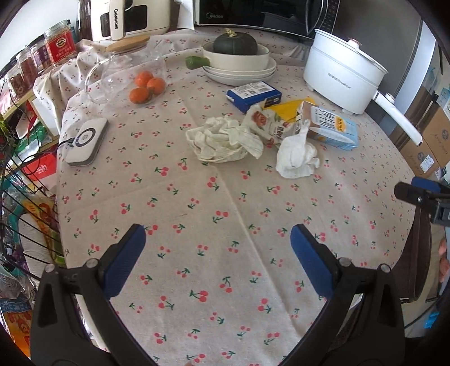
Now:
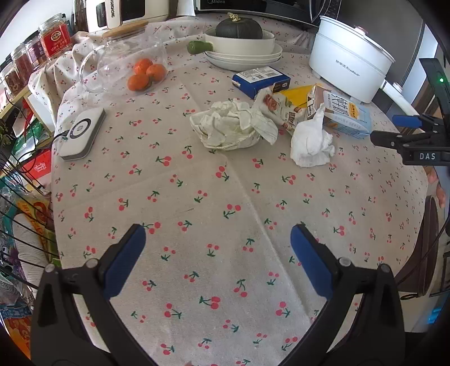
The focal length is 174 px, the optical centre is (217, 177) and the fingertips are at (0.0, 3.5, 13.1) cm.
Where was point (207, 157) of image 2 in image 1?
[200, 169]
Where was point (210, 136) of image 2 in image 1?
[203, 151]
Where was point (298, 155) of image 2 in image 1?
[282, 167]
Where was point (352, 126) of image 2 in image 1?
[338, 139]
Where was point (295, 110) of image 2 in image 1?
[284, 125]
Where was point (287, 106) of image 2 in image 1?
[276, 121]
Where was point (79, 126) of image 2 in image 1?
[84, 135]
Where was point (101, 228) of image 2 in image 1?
[105, 229]
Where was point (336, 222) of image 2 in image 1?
[317, 229]
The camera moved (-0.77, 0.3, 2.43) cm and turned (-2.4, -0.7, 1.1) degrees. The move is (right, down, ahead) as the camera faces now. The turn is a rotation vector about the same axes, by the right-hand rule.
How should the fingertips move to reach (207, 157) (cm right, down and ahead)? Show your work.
In image 1: (200, 169)
Lens distortion: small
Corrected for the turn = (200, 169) rotated by (2.4, 0.7, -1.1) degrees = (202, 162)
Parallax in x = 202 - 207 = -5 px, too small to triangulate
Estimated depth: about 19.1 cm
Right of the camera = (x - centre x) * depth / focal length = (207 - 217) * 19.1 / 174 = -1.1 cm
Down from the camera = (y - centre y) * depth / focal length = (157 - 177) * 19.1 / 174 = -2.2 cm
Offset = (right, down, depth) - fingertips = (-1.1, -2.2, 19.1) - (0.0, 3.5, 13.1) = (-1.1, -5.7, 6.0) cm
Would closing now pinch that exact spot? no
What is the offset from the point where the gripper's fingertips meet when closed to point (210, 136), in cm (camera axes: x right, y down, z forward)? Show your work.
In image 1: (203, 151)
Lens distortion: small
Corrected for the turn = (203, 151) rotated by (2.4, 0.7, -1.1) degrees = (204, 144)
Parallax in y = 144 - 136 = 8 px, too small to triangulate
Estimated depth: about 17.7 cm
Right of the camera = (x - centre x) * depth / focal length = (210 - 217) * 17.7 / 174 = -0.7 cm
Down from the camera = (y - centre y) * depth / focal length = (136 - 177) * 17.7 / 174 = -4.2 cm
Offset = (right, down, depth) - fingertips = (-0.7, -4.2, 17.7) - (0.0, 3.5, 13.1) = (-0.7, -7.7, 4.6) cm
Would closing now pinch that exact spot? no
